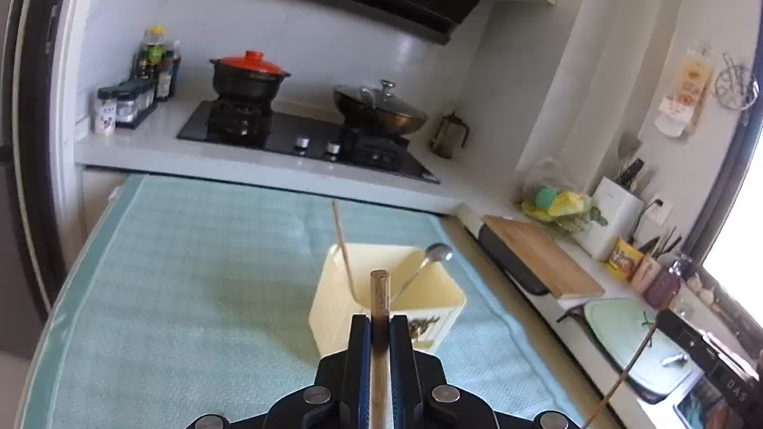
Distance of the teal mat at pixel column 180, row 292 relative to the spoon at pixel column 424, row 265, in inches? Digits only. 13.9
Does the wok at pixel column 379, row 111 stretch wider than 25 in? no
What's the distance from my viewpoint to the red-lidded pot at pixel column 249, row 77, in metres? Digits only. 0.827
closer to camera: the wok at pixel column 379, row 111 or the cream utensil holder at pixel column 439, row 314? cream utensil holder
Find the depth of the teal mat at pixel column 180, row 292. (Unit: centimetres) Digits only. 43.6
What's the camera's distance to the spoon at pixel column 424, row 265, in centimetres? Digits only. 49.7
